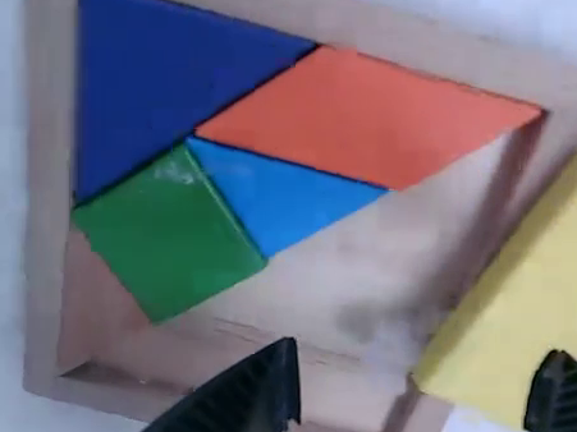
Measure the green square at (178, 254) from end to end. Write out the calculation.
Actual size ≈ 3.9 cm
Edges: (126, 180), (208, 297)
Size in the image = sqrt((208 - 126)^2 + (297 - 180)^2) = 143 px
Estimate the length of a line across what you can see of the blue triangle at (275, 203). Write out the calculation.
Actual size ≈ 2.7 cm
Edges: (262, 254), (287, 162)
Size in the image = sqrt((287 - 262)^2 + (254 - 162)^2) = 95 px
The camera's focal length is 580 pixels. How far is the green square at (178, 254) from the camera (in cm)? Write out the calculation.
Depth = focal length * actual size / size in the image = 580 * 3.9 / 143 = 15.8 cm
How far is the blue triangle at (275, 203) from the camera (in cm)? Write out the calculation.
Depth = focal length * actual size / size in the image = 580 * 2.7 / 95 = 16.5 cm
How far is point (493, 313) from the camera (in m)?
0.16
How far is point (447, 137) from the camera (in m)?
0.14
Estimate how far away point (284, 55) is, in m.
0.14
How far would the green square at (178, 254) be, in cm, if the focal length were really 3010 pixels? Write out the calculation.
Depth = focal length * actual size / size in the image = 3010 * 3.9 / 143 = 82.1 cm
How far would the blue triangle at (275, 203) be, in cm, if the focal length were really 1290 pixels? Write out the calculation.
Depth = focal length * actual size / size in the image = 1290 * 2.7 / 95 = 36.7 cm
